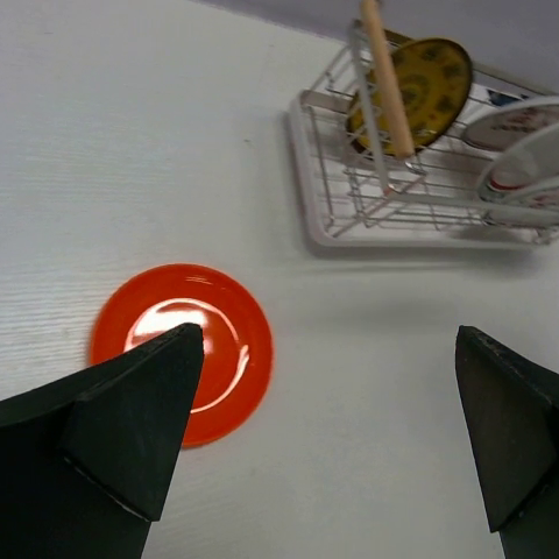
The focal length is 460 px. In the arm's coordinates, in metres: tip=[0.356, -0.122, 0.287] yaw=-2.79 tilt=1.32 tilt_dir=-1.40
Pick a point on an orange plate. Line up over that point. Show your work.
Orange plate: pixel (169, 296)
Where the gripper would land: (143, 410)
Gap right in the picture ≈ 0.004 m
Gap up in the picture ≈ 0.093 m
Picture right, in the arm's axes = (cos(yaw), sin(yaw)) = (cos(-2.79), sin(-2.79)) = (-0.939, -0.344)
Picture up, in the arm's axes = (-sin(yaw), cos(yaw)) = (0.344, -0.939)
Move = gap right × picture right + gap up × picture up = 0.004 × (-0.939, -0.344) + 0.093 × (0.344, -0.939) = (0.028, -0.089) m
New position = tip + move = (0.356, -0.122) + (0.028, -0.089) = (0.384, -0.211) m
Distance to move = √(0.028² + (-0.089)²) = 0.093 m
Lined up to begin with (within 0.02 m)? 0.093 ≥ 0.02, so no
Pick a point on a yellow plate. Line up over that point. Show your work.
Yellow plate: pixel (433, 66)
Where the gripper would land: (143, 410)
Gap right in the picture ≈ 0.201 m
Gap up in the picture ≈ 0.347 m
Picture right, in the arm's axes = (cos(yaw), sin(yaw)) = (cos(-2.79), sin(-2.79)) = (-0.939, -0.344)
Picture up, in the arm's axes = (-sin(yaw), cos(yaw)) = (0.344, -0.939)
Move = gap right × picture right + gap up × picture up = 0.201 × (-0.939, -0.344) + 0.347 × (0.344, -0.939) = (-0.069, -0.395) m
New position = tip + move = (0.356, -0.122) + (-0.069, -0.395) = (0.287, -0.517) m
Distance to move = √((-0.069)² + (-0.395)²) = 0.401 m
Lined up to begin with (within 0.02 m)? 0.401 ≥ 0.02, so no
